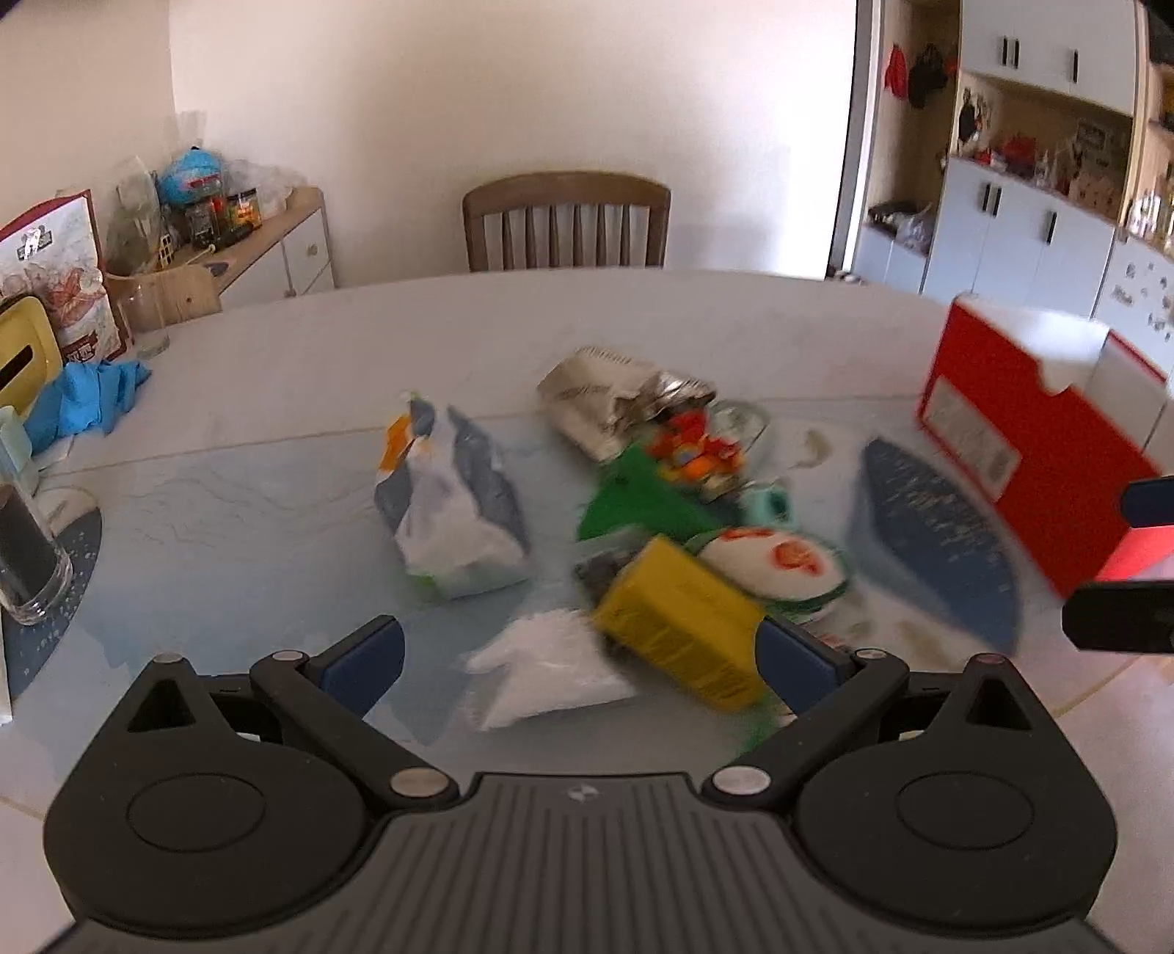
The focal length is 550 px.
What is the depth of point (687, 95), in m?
1.00
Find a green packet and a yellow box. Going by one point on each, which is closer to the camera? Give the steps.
Green packet: pixel (639, 500), depth ≈ 29.6 cm
Yellow box: pixel (683, 624), depth ≈ 18.9 cm
Compare the depths: 18.9 < 29.6
Answer: yellow box
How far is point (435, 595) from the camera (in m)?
0.25
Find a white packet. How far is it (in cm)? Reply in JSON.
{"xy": [544, 668], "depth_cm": 19.8}
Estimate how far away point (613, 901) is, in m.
0.04
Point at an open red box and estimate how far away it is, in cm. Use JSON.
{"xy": [1028, 441], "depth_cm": 26.5}
